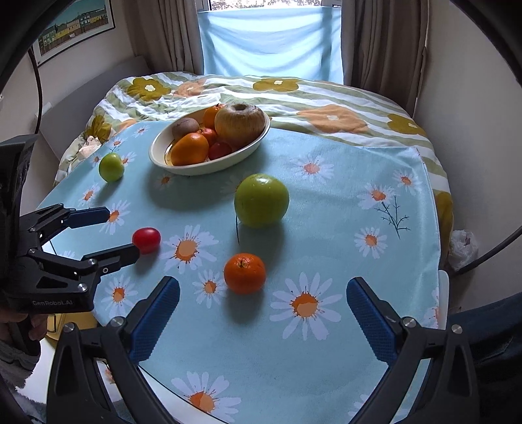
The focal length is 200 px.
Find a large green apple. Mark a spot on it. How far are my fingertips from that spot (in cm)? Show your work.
Where the fingertips would meet: at (263, 277), depth ≈ 12.9 cm
Large green apple: at (261, 199), depth ≈ 17.8 cm
Ahead = object depth - fingertip depth = 17.8 - 12.9 = 4.9 cm
Right of the fingertips ≈ -0.1 cm
Down from the fingertips ≈ -5.7 cm
Total distance = sqrt(ahead^2 + right^2 + down^2) = sqrt(4.9^2 + (-0.1)^2 + (-5.7)^2) = 7.5 cm
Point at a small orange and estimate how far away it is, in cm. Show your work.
Location: (243, 273)
Edges: (239, 253), (249, 293)
Span in pixels = sqrt((249 - 239)^2 + (293 - 253)^2) = 41 px
Actual span ≈ 3.4 cm
Depth = focal length * actual span / span in pixels = 200 * 3.4 / 41 = 16.6 cm
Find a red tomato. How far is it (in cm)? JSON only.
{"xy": [145, 239], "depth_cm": 18.9}
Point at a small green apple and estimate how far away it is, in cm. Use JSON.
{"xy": [111, 168], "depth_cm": 26.1}
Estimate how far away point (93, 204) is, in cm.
26.5
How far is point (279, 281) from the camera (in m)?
0.18
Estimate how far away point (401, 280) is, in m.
0.16
